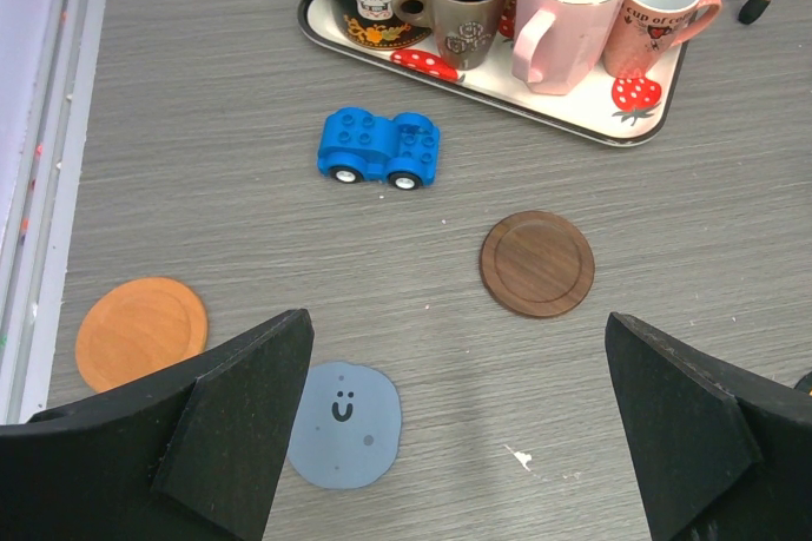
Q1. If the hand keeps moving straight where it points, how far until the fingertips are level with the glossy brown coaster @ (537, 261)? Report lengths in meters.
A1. 0.174m.

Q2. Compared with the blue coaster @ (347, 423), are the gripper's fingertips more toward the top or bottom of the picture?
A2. Top.

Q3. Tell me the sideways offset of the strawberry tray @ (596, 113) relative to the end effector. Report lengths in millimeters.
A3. Right: 122mm.

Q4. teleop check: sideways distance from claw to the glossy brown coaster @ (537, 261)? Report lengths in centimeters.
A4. Right: 6.0cm.

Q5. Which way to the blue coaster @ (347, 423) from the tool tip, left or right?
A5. Left.

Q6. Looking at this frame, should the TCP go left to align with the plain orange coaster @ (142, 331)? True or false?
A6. True.

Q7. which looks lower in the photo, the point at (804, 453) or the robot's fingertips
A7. The point at (804, 453).

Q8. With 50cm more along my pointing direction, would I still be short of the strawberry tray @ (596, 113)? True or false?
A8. False.

